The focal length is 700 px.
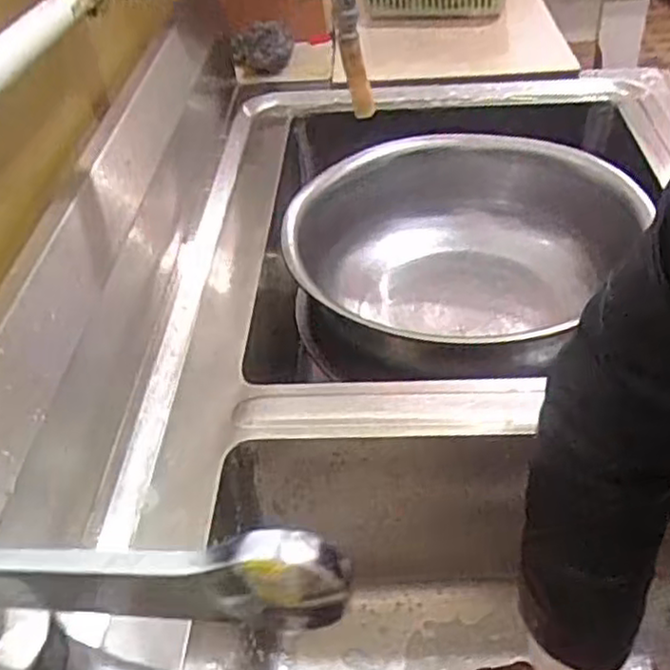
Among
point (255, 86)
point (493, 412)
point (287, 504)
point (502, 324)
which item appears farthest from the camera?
point (255, 86)

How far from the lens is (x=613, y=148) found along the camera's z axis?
90.4 centimetres

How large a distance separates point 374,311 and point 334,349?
8.2 centimetres

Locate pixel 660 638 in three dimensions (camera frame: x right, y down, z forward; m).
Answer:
(0.284, 0.264, 0.581)

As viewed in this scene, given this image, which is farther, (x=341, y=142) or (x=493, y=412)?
(x=341, y=142)

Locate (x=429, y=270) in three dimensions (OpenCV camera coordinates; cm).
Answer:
(11.5, -7.7, 85.6)

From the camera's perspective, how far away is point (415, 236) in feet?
2.89

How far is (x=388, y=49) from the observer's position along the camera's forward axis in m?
1.12

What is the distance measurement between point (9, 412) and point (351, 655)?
37.2 cm

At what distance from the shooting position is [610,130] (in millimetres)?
904

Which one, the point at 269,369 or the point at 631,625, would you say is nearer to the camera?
the point at 631,625

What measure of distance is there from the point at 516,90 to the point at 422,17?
0.912 feet

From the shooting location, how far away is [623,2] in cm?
156.2

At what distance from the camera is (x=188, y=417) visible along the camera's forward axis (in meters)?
0.54

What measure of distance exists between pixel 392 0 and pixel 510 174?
0.40 metres

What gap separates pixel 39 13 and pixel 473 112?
1.895ft

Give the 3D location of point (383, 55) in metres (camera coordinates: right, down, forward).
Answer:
(0.077, -0.434, 1.136)

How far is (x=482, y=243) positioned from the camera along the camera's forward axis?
87.0cm

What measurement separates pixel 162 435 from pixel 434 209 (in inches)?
19.83

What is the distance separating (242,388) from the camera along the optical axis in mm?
556

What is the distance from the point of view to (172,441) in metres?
0.52

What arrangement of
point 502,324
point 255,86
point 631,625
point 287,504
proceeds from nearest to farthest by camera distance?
point 631,625 < point 287,504 < point 502,324 < point 255,86

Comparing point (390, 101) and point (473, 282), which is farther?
point (390, 101)
